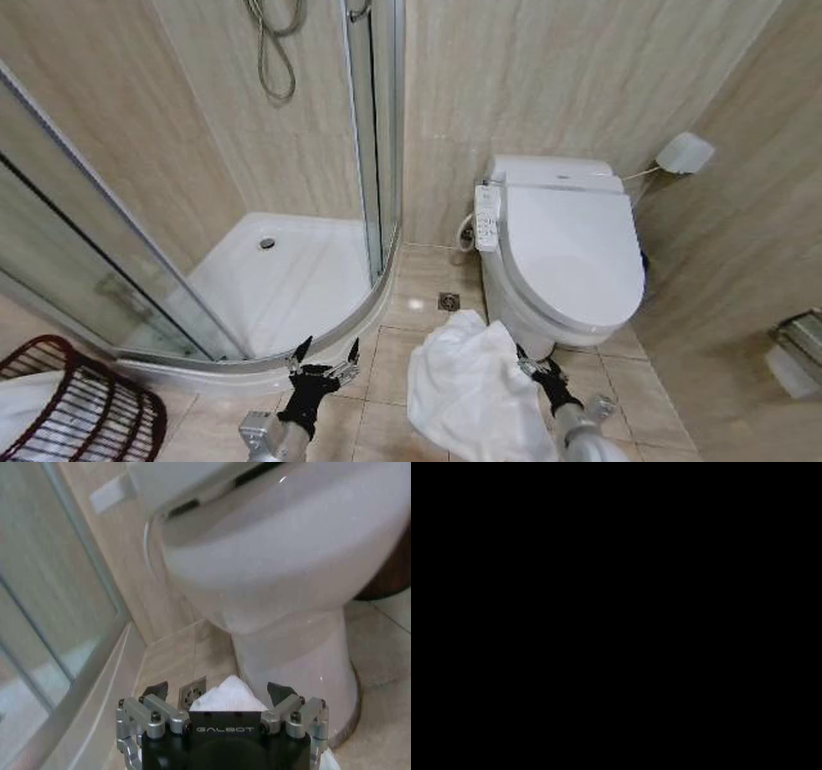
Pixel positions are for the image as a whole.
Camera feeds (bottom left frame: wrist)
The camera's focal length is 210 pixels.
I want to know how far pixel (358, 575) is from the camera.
0.221 m
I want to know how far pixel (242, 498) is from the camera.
0.200 m
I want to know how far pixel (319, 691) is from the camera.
0.393 m
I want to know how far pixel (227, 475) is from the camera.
0.187 m
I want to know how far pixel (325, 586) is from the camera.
0.222 m
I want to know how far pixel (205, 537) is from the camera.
0.237 m
